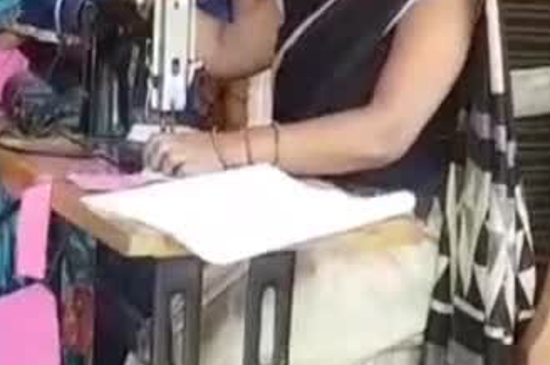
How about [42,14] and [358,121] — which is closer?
[358,121]

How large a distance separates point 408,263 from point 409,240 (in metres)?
0.09

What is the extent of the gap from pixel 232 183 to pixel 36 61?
3.29 ft

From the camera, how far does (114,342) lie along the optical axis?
98.1 inches

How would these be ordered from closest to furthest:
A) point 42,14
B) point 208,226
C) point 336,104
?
point 208,226 < point 336,104 < point 42,14

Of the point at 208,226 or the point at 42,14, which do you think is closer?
the point at 208,226

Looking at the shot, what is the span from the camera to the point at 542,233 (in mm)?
3828

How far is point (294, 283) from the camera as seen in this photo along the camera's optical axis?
2128 millimetres

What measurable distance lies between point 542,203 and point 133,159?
1782 mm

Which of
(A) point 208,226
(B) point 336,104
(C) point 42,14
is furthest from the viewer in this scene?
(C) point 42,14

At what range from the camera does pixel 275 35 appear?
2589 millimetres

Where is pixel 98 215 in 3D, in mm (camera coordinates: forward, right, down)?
(1982, -222, 41)

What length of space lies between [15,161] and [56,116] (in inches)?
7.7

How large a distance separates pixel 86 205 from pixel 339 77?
1.51ft

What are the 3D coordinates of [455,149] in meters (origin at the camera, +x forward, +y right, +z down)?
(2.37, 0.26, -0.05)

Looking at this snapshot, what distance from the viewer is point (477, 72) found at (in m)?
2.29

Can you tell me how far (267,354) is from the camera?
215 centimetres

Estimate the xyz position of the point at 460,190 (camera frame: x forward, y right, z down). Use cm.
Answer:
(236, 27, 1)

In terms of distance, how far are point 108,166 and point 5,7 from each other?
101 centimetres

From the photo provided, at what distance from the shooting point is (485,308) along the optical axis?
7.56ft

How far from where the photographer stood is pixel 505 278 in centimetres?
230

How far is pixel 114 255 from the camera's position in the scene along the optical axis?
236 cm
